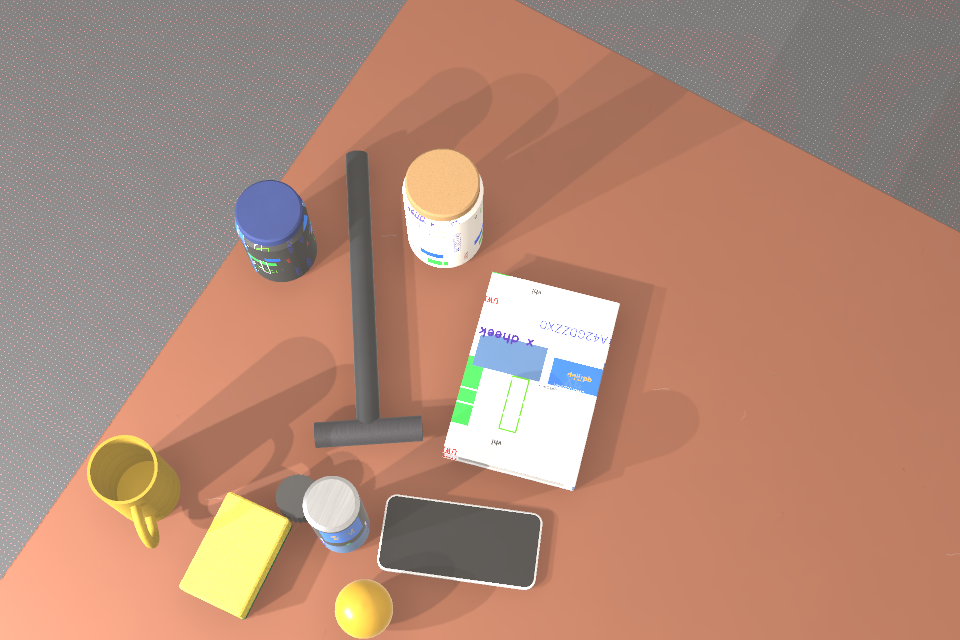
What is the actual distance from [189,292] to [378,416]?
1.064m

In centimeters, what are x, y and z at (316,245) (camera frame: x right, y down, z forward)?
(-17.6, -8.0, 146.7)

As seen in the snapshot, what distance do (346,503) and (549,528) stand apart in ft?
0.774

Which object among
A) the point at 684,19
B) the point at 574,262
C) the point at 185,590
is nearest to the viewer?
the point at 185,590

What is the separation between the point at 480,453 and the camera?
4.548 feet

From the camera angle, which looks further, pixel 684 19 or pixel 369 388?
pixel 684 19

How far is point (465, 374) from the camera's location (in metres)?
1.412

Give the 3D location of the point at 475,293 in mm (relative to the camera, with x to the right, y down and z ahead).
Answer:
(-5, -28, 1463)

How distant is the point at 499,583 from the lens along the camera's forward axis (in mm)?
1359

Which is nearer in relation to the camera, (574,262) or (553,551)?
(553,551)

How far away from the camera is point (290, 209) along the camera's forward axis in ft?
4.485

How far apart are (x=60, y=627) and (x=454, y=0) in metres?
0.809

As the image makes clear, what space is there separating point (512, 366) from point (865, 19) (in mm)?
1459

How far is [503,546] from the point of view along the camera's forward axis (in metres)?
1.370

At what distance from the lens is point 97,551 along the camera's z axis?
137.6 centimetres

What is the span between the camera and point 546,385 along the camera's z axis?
140.9cm

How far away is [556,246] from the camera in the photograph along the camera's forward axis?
148.0 cm
